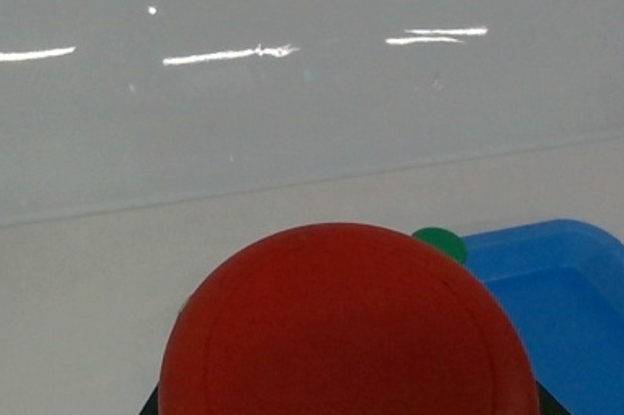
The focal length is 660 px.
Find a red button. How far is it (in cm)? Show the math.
Position in the image: (351, 383)
Opposite edges: (160, 380), (535, 380)
Apparent size = 535 - 160 = 375 px
Physical size: about 3.9 cm
Depth = focal length * physical size / apparent size = 660 * 3.9 / 375 = 6.9 cm
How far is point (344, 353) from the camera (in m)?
0.068
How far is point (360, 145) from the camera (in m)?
0.634
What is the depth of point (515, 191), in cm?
60.7
